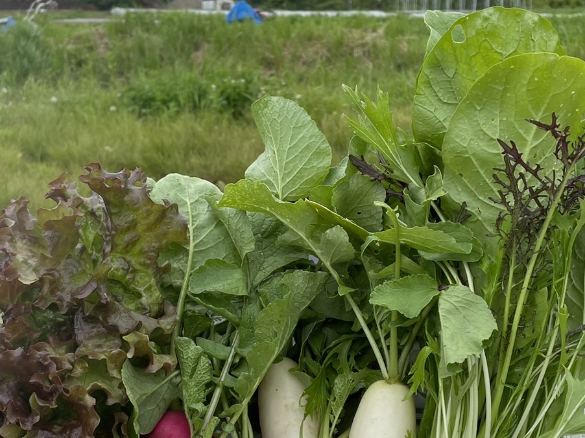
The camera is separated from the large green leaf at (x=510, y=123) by 901 mm.
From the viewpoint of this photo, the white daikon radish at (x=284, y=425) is 976 mm away.
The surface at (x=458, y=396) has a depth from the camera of 919 mm.
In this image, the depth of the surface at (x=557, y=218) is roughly 898 mm.
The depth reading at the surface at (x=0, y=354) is 909 mm.
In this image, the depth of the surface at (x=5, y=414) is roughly 907 mm.
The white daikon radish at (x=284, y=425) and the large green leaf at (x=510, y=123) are 323 mm apart.
